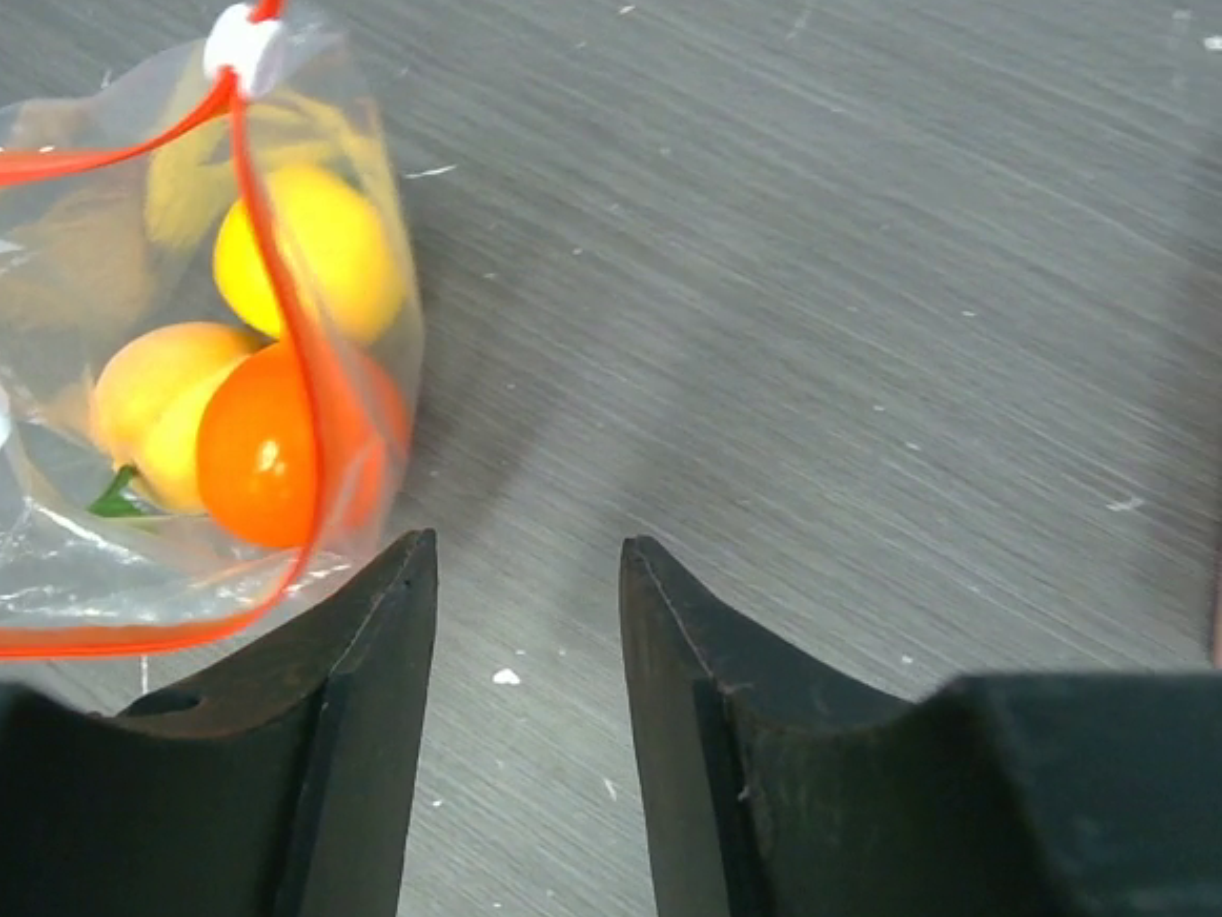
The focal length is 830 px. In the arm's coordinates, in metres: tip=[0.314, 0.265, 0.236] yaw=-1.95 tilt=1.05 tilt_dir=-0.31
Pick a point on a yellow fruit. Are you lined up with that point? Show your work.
Yellow fruit: at (167, 358)
Spot straight below the gripper: (592, 576)
Offset right in the picture ≈ -0.162 m
Offset up in the picture ≈ 0.084 m
Picture right, in the arm's axes = (cos(yaw), sin(yaw)) = (cos(-1.95), sin(-1.95)) = (-0.370, -0.929)
Picture up, in the arm's axes = (-sin(yaw), cos(yaw)) = (0.929, -0.370)
Move = offset right × picture right + offset up × picture up = -0.162 × (-0.370, -0.929) + 0.084 × (0.929, -0.370) = (0.138, 0.119) m
Goal = tip + move = (0.314, 0.265) + (0.138, 0.119) = (0.452, 0.384) m
Length of the move = √(0.138² + 0.119²) = 0.182 m
Lined up (within 0.02 m)? 0.182 ≥ 0.02, so no
